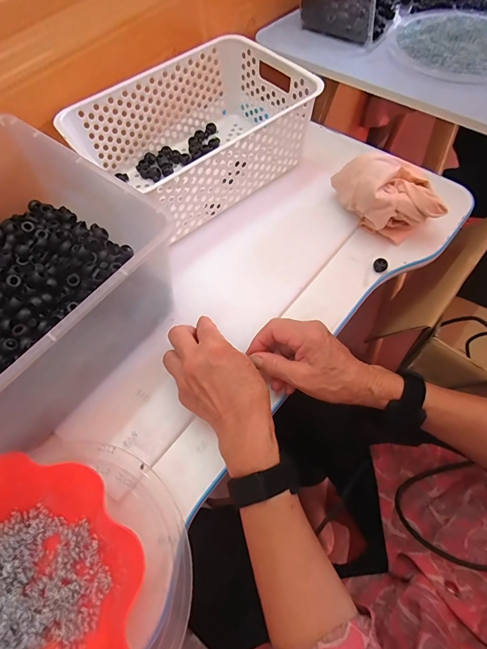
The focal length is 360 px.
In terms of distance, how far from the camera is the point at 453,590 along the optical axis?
31.6cm

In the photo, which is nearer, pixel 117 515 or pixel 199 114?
pixel 117 515

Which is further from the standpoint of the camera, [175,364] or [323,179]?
[323,179]

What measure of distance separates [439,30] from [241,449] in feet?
2.356

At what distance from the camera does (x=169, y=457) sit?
0.376 meters

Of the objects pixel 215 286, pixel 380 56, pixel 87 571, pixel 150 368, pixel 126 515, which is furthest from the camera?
pixel 380 56

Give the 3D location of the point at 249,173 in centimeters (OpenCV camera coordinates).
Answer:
(0.9, -20.9, 49.5)

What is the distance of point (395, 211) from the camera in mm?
455

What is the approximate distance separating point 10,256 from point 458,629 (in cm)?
56.8

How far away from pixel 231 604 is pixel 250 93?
0.763 meters

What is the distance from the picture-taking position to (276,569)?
279 millimetres

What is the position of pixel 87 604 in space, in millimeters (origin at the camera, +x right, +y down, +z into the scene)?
(-135, 243, 310)

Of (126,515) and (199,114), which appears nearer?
(126,515)

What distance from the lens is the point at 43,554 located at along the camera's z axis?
33.0 cm

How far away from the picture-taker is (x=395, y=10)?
66.9 cm

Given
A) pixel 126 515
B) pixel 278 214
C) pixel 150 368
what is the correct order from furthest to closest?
pixel 278 214 > pixel 150 368 > pixel 126 515

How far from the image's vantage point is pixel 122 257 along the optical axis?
0.425 metres

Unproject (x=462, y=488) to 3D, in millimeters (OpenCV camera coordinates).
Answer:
(256, 192, 417)

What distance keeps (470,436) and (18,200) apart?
24.65 inches

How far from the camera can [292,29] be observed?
653mm

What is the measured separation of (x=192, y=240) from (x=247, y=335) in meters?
0.158

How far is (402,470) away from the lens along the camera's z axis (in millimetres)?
436

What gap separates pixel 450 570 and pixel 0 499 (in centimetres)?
42.1
